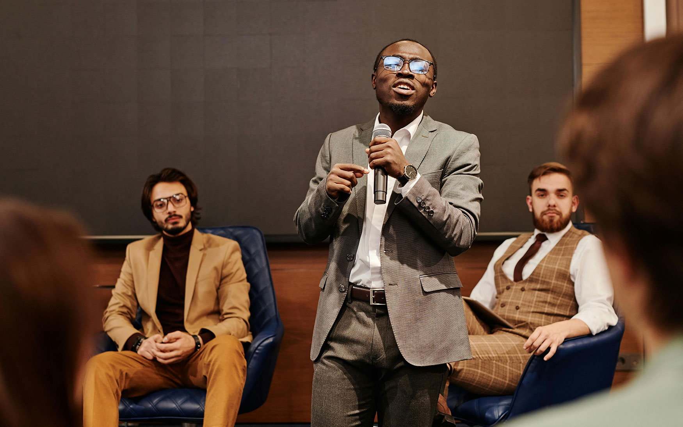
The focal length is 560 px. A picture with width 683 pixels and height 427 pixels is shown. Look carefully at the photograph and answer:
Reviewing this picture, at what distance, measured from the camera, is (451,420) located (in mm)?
1787

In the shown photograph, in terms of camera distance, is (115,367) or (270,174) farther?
(270,174)

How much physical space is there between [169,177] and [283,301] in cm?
89

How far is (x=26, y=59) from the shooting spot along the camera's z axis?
123 inches

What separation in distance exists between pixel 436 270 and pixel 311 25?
6.23ft

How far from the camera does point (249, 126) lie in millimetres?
3053

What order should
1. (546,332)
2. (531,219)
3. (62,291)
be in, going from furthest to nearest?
(531,219) → (546,332) → (62,291)

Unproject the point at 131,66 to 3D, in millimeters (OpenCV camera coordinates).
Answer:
(-1151, -804, 3096)

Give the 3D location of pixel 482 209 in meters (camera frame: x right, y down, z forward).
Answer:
(0.76, -0.02, 3.01)

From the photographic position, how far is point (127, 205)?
10.1 ft

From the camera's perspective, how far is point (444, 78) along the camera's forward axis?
3.04 meters

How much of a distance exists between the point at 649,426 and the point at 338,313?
129 centimetres

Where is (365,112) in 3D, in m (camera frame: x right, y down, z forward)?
(0.13, -0.54, 3.04)

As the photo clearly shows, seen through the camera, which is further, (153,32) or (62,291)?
(153,32)

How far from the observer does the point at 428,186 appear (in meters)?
1.52

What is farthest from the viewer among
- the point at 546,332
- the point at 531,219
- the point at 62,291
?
the point at 531,219

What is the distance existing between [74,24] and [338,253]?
2360mm

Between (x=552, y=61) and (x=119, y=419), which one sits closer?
(x=119, y=419)

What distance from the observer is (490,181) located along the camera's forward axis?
3.02 metres

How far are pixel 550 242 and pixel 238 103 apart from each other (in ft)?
5.74

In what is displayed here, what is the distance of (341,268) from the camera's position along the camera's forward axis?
166 cm

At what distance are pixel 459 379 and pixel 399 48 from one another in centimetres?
125

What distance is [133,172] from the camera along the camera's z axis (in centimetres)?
307
